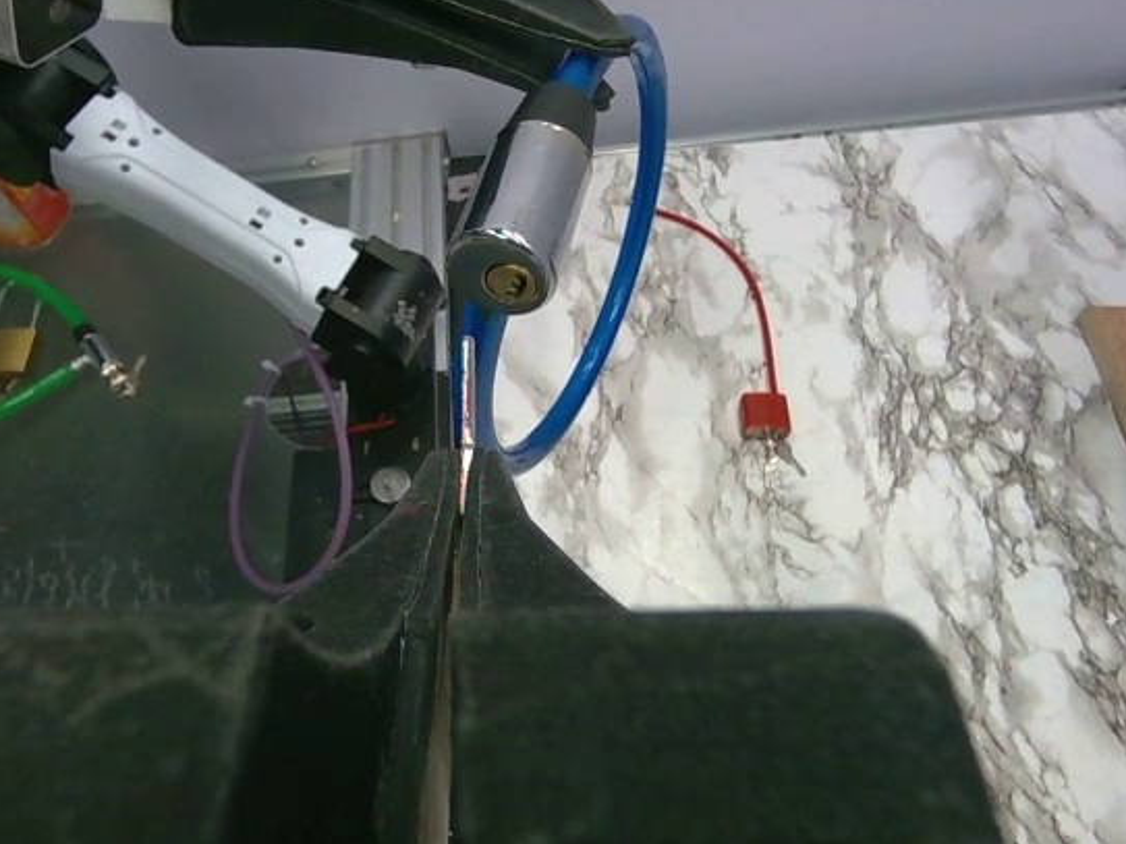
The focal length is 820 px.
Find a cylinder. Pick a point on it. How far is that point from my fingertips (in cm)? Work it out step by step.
Where the fingertips would meet: at (469, 466), depth ≈ 14.9 cm
Cylinder: at (504, 260), depth ≈ 16.6 cm
Forward = object depth − fingertip depth = 16.6 − 14.9 = 1.7 cm
Right of the fingertips ≈ 0.6 cm
Down from the fingertips ≈ -4.0 cm
Straight-line distance = √(forward² + right² + down²) = √(1.7² + 0.6² + (-4.0)²) = 4.4 cm
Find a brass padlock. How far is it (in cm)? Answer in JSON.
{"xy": [7, 349], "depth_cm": 70.6}
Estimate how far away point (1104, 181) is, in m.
0.713
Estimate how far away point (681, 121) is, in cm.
81.8
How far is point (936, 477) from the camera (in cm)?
58.3
